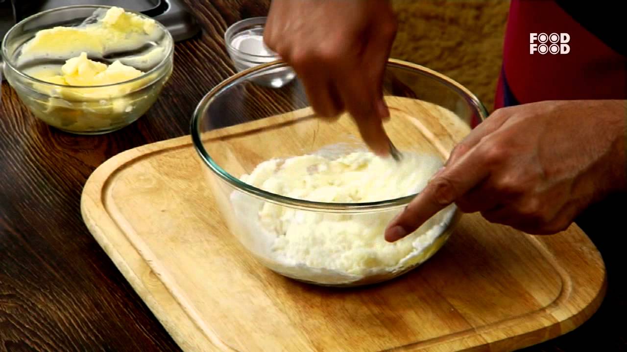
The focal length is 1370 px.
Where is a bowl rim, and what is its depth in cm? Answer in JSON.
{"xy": [298, 201], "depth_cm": 105.4}
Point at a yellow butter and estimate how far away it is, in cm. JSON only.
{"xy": [93, 37], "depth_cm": 135.6}
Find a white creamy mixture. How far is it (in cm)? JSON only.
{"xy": [337, 231], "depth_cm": 108.5}
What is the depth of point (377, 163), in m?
1.180
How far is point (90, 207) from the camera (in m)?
1.186
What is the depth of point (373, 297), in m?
1.112
